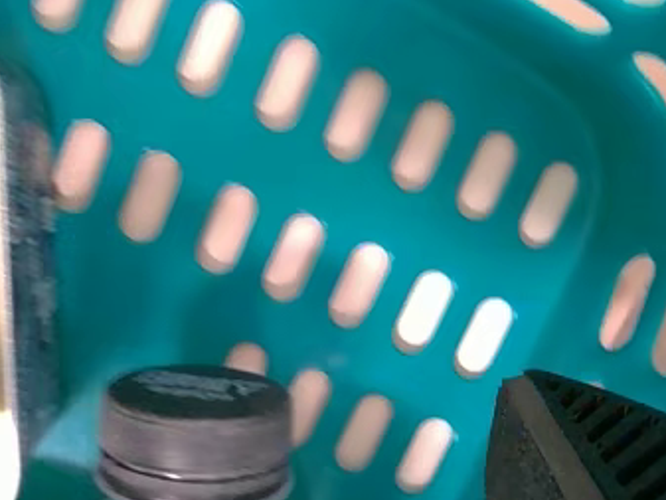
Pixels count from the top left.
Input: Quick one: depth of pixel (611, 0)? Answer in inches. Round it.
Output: About 6 in
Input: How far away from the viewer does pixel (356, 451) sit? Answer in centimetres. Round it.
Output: About 20 cm
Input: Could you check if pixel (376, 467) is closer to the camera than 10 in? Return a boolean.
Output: True
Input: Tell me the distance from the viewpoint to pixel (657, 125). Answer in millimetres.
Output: About 178 mm
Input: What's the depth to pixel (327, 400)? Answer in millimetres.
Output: About 198 mm
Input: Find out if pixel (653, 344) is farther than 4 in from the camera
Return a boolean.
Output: True
